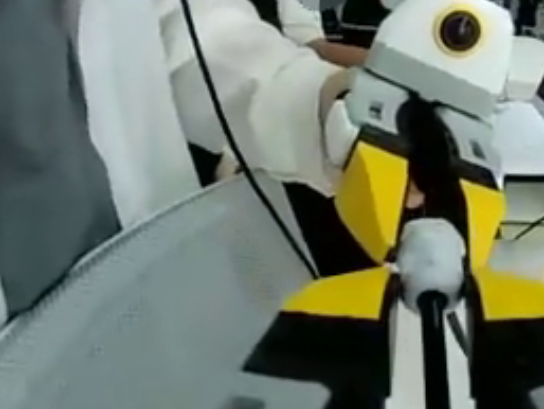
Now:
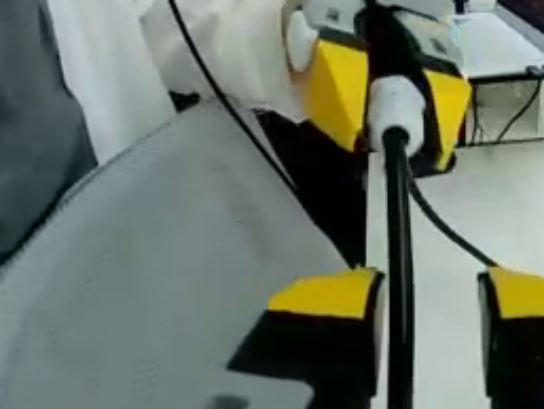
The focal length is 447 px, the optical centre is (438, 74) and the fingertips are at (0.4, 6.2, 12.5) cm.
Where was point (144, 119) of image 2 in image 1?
[168, 183]
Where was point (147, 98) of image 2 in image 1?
[171, 161]
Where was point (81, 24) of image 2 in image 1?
[113, 81]
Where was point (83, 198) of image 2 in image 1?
[101, 263]
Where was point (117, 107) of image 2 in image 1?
[142, 168]
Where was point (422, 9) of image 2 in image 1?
[464, 107]
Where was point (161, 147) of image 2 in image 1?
[187, 217]
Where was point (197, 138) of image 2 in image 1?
[223, 212]
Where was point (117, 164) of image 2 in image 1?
[142, 231]
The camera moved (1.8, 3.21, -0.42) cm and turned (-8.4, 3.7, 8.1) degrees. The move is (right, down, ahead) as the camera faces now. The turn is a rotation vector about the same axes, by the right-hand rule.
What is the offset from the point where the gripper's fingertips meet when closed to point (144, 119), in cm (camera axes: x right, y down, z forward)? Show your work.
In image 1: (168, 183)
Lens distortion: too large to triangulate
Estimated depth ≈ 26.9 cm
Right of the camera ≈ -21.0 cm
Down from the camera ≈ 3.2 cm
From the fingertips = (right, down, depth) − fingertips = (-21.0, 3.2, 26.9) − (0.4, 6.2, 12.5) = (-21.4, -3.0, 14.4) cm
If I closed now, would that point be between the fingertips? no
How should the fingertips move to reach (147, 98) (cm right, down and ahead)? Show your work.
In image 1: (171, 161)
Lens distortion: too large to triangulate
Estimated depth ≈ 27.8 cm
Right of the camera ≈ -21.4 cm
Down from the camera ≈ 1.7 cm
From the fingertips = (right, down, depth) − fingertips = (-21.4, 1.7, 27.8) − (0.4, 6.2, 12.5) = (-21.8, -4.5, 15.3) cm
If I closed now, would that point be between the fingertips? no
